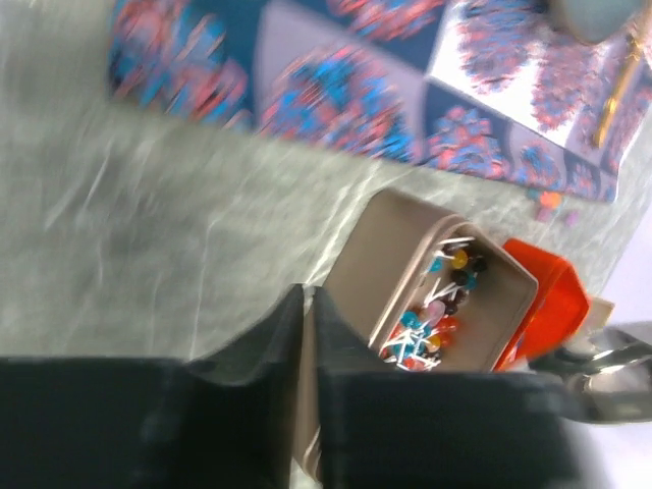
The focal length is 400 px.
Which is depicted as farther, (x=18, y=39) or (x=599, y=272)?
(x=599, y=272)

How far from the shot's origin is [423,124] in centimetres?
24.7

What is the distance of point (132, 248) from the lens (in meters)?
0.175

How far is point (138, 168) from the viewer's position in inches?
6.43

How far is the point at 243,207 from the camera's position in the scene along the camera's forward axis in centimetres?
20.1

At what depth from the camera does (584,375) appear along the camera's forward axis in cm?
28.7

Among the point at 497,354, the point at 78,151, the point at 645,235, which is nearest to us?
the point at 78,151

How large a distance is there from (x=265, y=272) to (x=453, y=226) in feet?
0.368

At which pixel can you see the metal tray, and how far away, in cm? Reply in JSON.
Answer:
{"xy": [402, 267], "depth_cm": 23.4}

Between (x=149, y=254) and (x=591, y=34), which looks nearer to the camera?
(x=149, y=254)

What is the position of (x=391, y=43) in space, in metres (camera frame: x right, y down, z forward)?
(0.037, -0.111, 0.216)

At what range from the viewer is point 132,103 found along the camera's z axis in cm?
15.2

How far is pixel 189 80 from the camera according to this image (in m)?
0.153

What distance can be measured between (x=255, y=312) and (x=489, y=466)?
0.699ft

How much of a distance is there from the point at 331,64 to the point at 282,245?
98 mm

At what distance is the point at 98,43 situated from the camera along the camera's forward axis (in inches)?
5.45

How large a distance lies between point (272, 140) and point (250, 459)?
16.3 cm

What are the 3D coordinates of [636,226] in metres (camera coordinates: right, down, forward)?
(0.567, -0.037, 0.718)
